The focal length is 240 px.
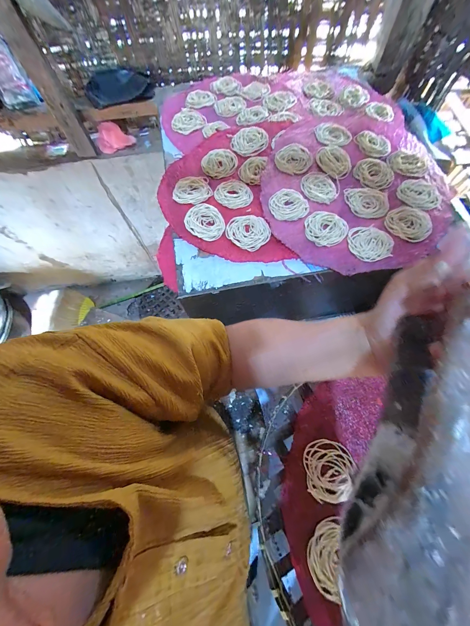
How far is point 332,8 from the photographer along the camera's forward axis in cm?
67.6

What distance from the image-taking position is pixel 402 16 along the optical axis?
63.6 centimetres

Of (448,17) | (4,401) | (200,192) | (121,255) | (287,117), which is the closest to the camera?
(4,401)

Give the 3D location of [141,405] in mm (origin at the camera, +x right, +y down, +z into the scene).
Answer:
(-78, 77, 201)

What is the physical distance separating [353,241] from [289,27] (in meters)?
0.76

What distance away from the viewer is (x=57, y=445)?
158mm

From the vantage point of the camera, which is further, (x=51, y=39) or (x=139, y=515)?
(x=51, y=39)

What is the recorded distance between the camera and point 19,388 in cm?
15.5

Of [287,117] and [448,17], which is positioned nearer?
[287,117]

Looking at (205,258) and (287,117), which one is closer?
(205,258)

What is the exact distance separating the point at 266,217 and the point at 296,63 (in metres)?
0.72

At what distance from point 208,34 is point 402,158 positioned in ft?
2.25

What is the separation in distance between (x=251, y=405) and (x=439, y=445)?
458 mm

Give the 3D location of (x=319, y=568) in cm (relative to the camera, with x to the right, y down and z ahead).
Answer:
(9.8, 29.8, 28.2)

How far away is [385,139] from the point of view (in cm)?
50.0

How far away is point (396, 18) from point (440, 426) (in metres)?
1.04

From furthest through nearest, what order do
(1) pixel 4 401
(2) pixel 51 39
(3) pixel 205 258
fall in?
(2) pixel 51 39, (3) pixel 205 258, (1) pixel 4 401

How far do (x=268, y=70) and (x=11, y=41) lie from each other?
692mm

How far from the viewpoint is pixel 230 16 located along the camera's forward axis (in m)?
0.68

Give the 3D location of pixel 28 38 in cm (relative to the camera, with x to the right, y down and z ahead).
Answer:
(-49.3, -65.6, 58.0)

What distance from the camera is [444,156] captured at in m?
0.68

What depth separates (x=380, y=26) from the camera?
27.78 inches

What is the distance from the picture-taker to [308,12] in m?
0.68
